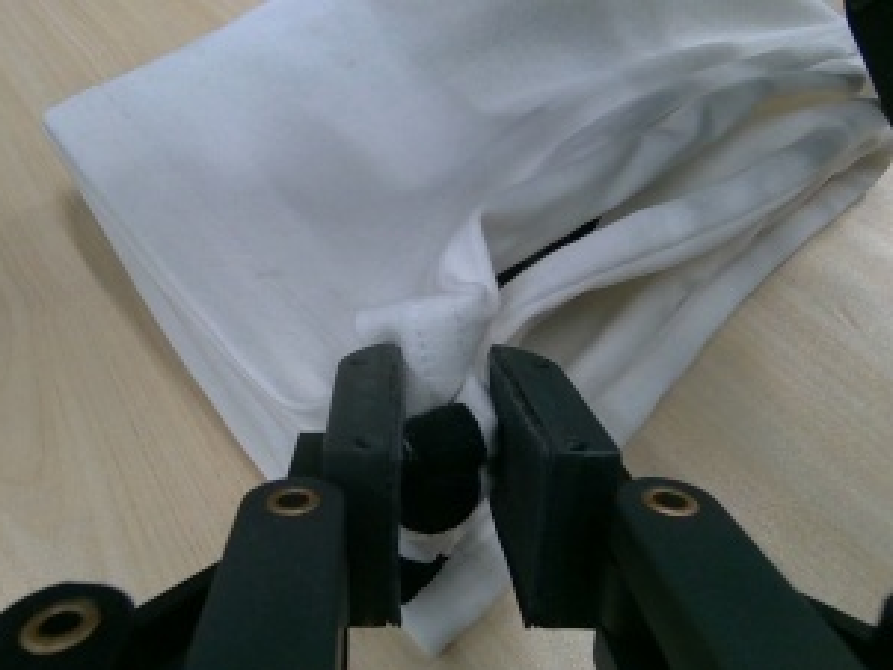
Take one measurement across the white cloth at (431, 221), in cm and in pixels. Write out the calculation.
Real span: about 20.4 cm
Edge pixels: (119, 254), (878, 175)
Span in pixels = sqrt((878 - 119)^2 + (254 - 175)^2) = 763 px
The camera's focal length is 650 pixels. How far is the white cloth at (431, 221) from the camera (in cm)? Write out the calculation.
Depth = focal length * real span / span in pixels = 650 * 20.4 / 763 = 17.4 cm
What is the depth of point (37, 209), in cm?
20.0
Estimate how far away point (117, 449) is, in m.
0.150
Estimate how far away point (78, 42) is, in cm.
25.4
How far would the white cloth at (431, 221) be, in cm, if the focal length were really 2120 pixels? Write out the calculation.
Depth = focal length * real span / span in pixels = 2120 * 20.4 / 763 = 56.7 cm
